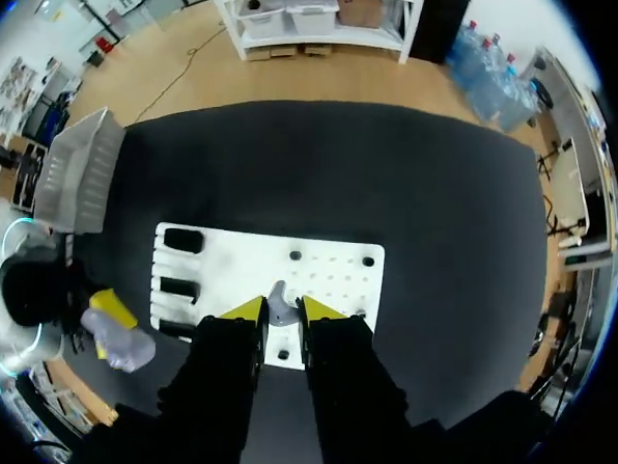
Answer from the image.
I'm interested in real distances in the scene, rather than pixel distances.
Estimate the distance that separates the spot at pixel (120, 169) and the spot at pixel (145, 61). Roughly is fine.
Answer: 242 cm.
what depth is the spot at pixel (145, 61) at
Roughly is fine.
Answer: 130 cm.
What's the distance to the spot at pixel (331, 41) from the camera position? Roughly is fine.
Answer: 100 cm.
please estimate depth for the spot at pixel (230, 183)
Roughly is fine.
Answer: 26 cm.
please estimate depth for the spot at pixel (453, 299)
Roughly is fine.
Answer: 23 cm.
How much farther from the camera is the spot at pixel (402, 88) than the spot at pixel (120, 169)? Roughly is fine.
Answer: 80 cm.
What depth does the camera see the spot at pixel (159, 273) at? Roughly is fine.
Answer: 25 cm.
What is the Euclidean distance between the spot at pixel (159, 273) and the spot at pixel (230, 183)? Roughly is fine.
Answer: 16 cm.
